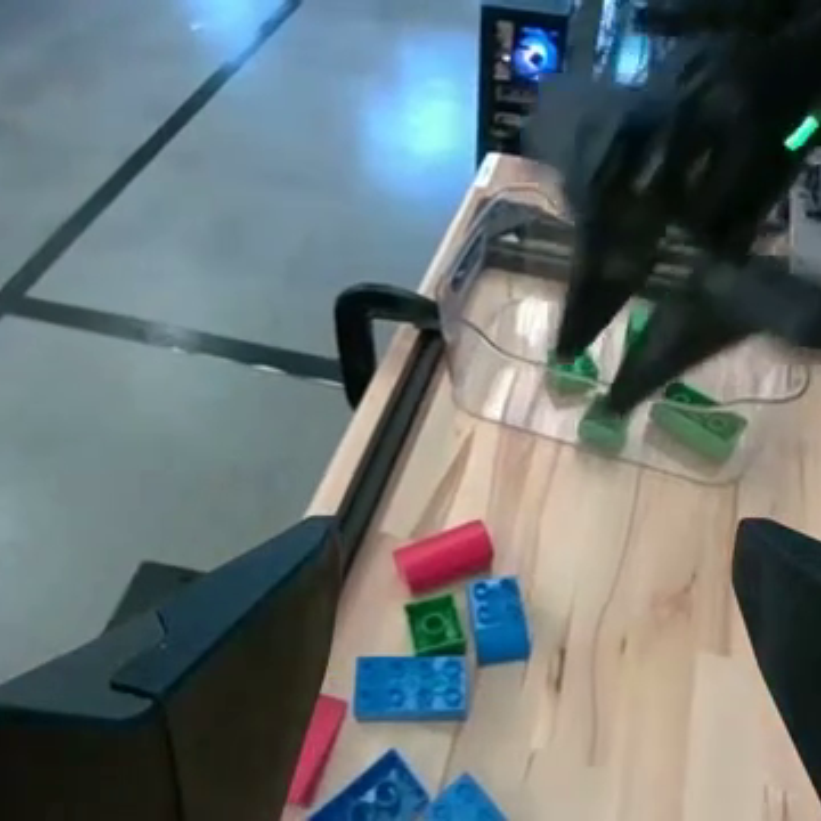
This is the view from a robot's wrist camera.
- in gripper-cam coordinates, is the green block located at (436, 635) an up move or a down move?
- Down.
- I want to know the distance between the gripper fingertips and the red block located at (448, 557). Roughly is fine. Say it as you would aloud.
- Thirty-seven centimetres.
- How far is the green block located at (436, 635) displaced sideways from the gripper fingers? Roughly is fine. Say it as you would aloud.
- Left: three centimetres.
- Tell me whether the jaws would still fall short of the green block located at (436, 635) once pushed 20 centimetres along their axis. Answer yes or no.
- Yes.
